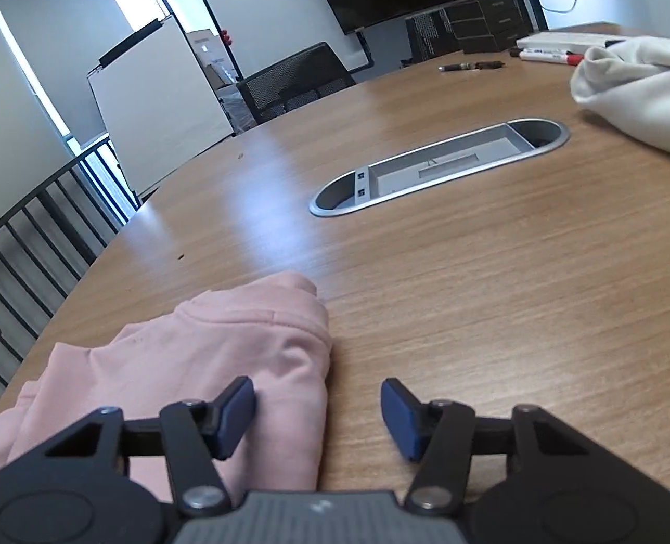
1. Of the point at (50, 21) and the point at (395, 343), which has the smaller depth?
The point at (395, 343).
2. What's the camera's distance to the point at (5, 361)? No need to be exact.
1.3 metres.
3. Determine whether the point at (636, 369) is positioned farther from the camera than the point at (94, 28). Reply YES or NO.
NO.
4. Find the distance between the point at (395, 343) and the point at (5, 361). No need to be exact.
They're about 1.9 metres apart.
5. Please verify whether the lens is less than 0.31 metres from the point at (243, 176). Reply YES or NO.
NO.
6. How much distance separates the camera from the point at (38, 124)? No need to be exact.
The depth is 1.7 metres.
